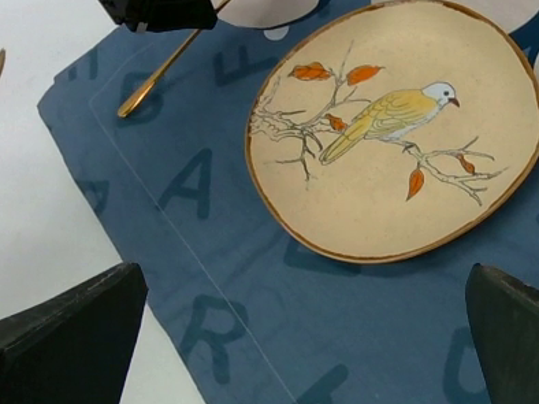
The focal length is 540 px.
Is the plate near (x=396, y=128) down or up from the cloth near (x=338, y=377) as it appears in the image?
up
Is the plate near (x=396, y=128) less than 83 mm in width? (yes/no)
No
